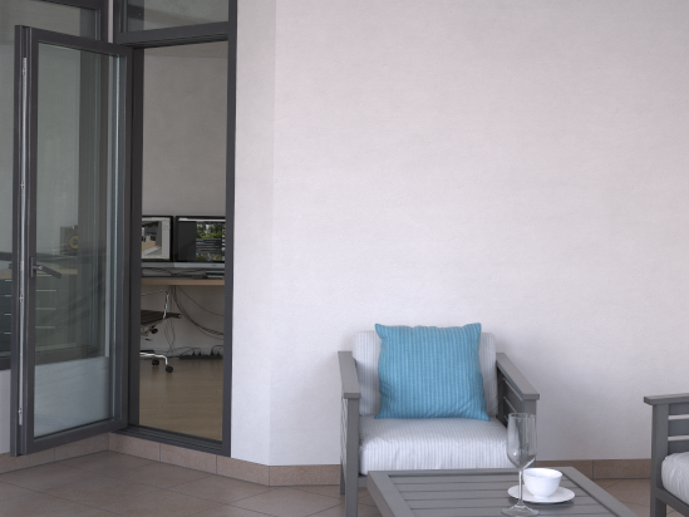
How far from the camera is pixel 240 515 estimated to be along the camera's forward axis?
4.86 meters

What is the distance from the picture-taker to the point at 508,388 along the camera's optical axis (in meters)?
5.08

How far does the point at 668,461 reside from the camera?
14.3 ft

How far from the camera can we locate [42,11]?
5.62 m

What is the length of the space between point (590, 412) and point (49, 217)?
2812mm

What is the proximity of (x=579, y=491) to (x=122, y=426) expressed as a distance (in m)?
3.05

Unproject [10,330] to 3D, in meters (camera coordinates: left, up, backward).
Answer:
(1.66, -0.36, -5.58)

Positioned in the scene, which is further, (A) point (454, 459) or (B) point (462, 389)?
(B) point (462, 389)

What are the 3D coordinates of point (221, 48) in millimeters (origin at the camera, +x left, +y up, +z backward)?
(1028, 1759, -9271)

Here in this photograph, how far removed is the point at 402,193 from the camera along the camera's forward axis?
5332 millimetres

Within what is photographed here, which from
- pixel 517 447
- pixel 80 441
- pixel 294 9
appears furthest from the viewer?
pixel 80 441

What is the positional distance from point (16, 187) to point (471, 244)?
217 centimetres

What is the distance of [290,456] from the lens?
5.34 m

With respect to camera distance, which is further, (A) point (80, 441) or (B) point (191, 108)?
(B) point (191, 108)

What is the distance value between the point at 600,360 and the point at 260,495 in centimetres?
178

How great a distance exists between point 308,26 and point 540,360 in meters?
1.97

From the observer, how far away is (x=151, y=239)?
9.84 metres

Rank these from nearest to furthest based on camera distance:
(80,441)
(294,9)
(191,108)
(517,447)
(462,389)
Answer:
(517,447), (462,389), (294,9), (80,441), (191,108)

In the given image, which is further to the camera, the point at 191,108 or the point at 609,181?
the point at 191,108

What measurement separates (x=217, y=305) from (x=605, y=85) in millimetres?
5403

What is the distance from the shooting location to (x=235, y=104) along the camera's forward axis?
212 inches

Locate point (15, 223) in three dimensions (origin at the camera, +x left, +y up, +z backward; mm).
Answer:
(1538, 163, -5242)

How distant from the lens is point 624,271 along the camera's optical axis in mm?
5491
